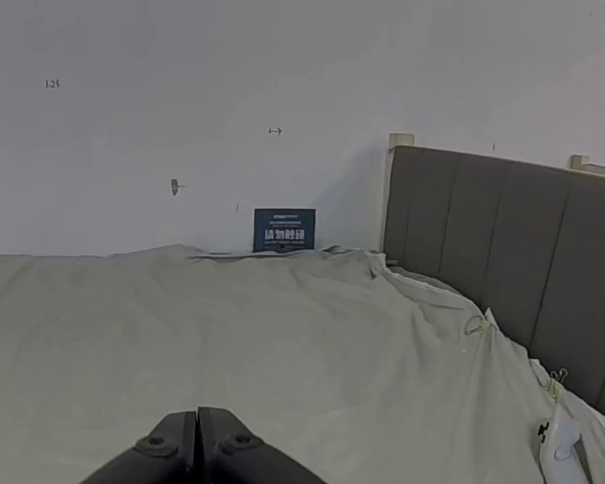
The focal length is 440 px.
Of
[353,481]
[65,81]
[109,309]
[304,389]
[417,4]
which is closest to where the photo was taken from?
[353,481]

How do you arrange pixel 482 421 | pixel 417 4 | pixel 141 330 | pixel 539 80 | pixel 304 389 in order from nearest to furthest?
pixel 482 421
pixel 304 389
pixel 141 330
pixel 417 4
pixel 539 80

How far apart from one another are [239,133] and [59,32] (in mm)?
571

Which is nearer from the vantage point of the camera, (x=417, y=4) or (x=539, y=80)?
(x=417, y=4)

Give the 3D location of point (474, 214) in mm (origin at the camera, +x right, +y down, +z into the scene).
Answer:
(328, -49, 803)

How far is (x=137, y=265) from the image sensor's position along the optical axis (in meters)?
0.98

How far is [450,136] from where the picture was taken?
1.32 m

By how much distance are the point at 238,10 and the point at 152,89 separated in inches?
12.59

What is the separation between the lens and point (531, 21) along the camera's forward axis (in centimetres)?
130.9

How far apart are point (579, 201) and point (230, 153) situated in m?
0.86

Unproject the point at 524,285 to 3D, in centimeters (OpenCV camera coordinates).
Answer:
(35.8, 7.0, 65.7)

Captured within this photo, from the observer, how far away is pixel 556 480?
0.38 m

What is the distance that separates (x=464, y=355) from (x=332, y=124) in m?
0.77

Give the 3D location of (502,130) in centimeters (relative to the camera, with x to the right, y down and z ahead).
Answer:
(68.5, -35.9, 137.0)

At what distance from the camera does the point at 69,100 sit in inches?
39.46

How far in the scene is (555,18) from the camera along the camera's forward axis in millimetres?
1335

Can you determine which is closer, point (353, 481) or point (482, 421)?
point (353, 481)

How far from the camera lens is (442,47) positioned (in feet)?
4.08

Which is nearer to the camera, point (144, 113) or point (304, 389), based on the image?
point (304, 389)

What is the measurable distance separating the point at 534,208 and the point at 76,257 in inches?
39.47

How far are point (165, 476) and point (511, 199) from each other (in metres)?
0.74

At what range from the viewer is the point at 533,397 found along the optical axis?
0.52 meters

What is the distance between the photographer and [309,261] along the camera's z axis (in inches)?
43.26
